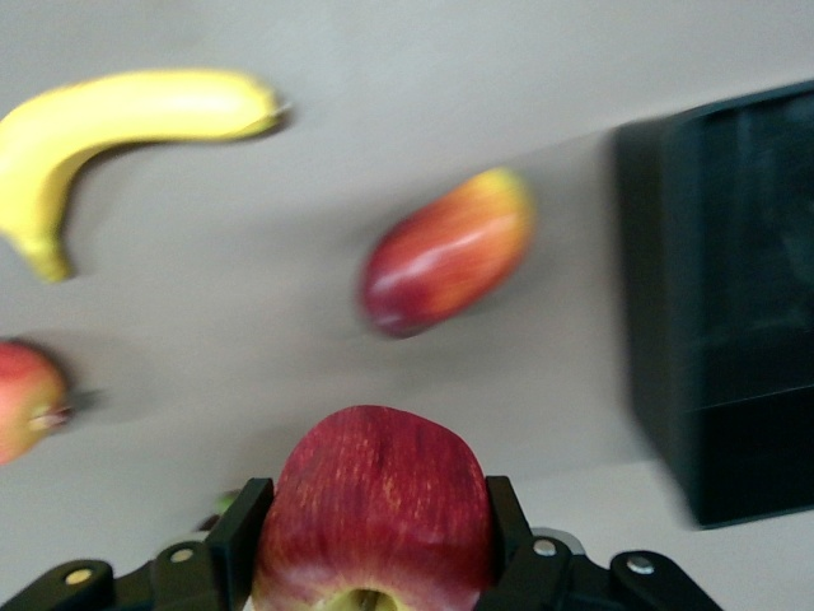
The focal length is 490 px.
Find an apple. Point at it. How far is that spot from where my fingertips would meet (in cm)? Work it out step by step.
Where the fingertips would meet: pixel (380, 497), depth ≈ 16.4 cm
Apple: pixel (377, 525), depth ≈ 11.9 cm
Forward = object depth - fingertip depth = 11.9 - 16.4 = -4.5 cm
Right of the fingertips ≈ 0.2 cm
Down from the fingertips ≈ -1.0 cm
Total distance = √(forward² + right² + down²) = √((-4.5)² + 0.2² + (-1.0)²) = 4.6 cm
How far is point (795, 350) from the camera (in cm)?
36.5
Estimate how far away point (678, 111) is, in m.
0.303
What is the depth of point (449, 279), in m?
0.278
